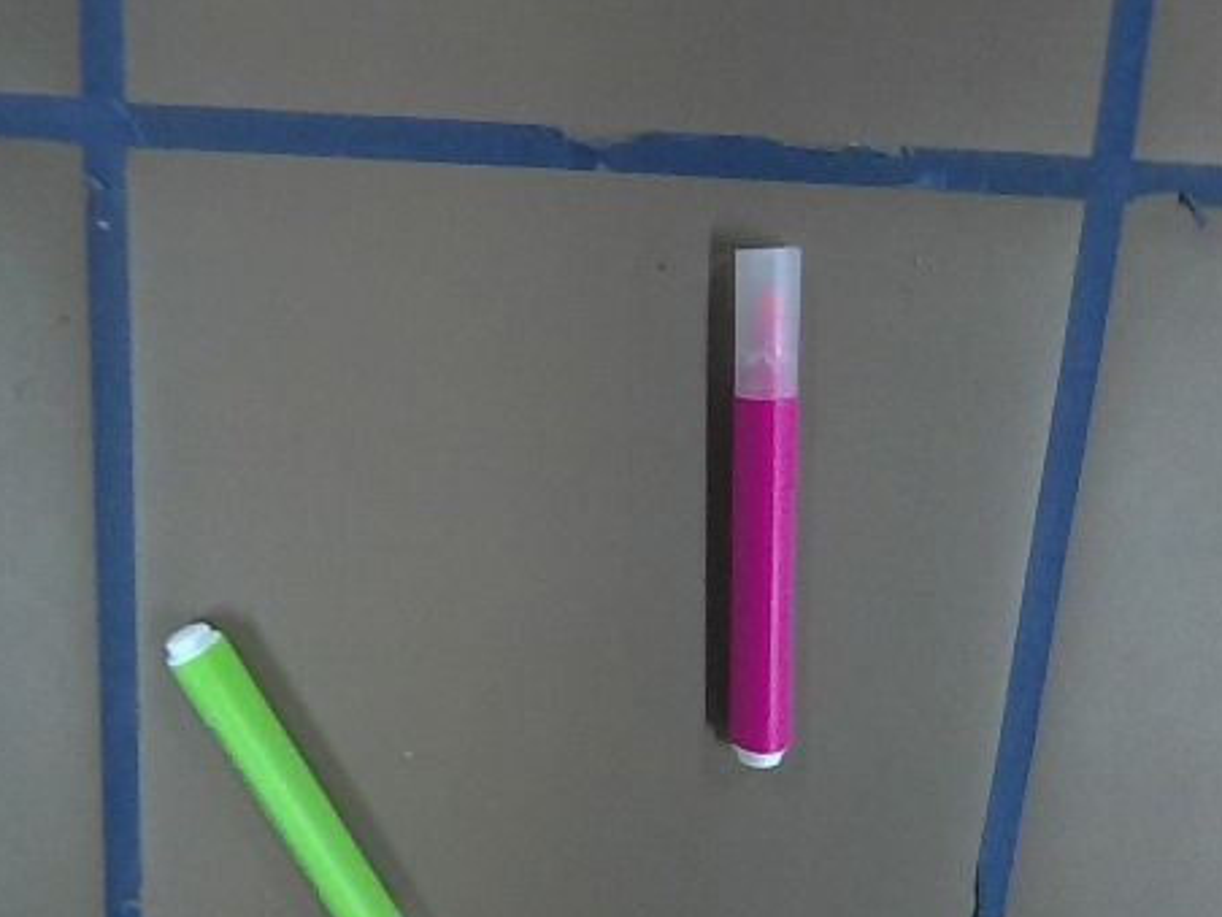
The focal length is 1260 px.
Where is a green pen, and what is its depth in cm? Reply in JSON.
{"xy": [212, 677], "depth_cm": 33.0}
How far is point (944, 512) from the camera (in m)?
0.338
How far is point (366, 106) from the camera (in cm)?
30.5
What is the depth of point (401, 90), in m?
0.304
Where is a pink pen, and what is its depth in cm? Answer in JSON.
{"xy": [766, 301], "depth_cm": 31.8}
